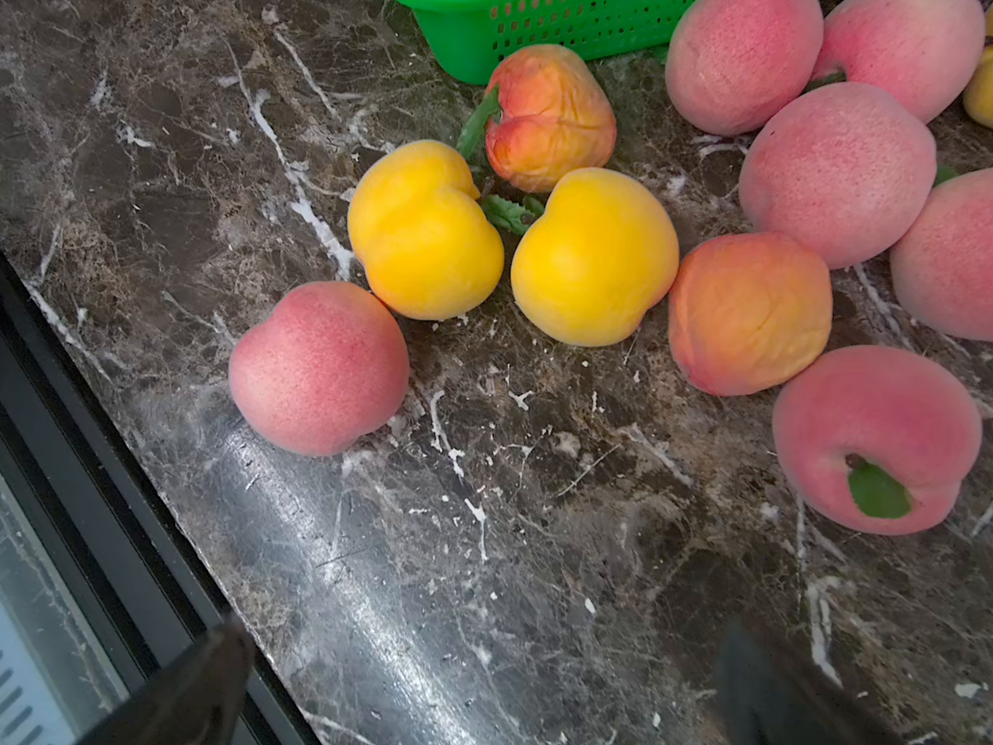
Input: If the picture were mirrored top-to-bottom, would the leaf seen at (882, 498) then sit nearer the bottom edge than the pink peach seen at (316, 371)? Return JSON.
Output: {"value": "no"}
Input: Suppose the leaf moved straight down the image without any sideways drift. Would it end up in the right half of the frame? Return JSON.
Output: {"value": "yes"}
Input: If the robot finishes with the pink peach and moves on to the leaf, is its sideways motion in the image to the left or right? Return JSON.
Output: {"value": "right"}
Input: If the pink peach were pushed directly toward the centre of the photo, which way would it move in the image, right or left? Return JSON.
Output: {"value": "right"}
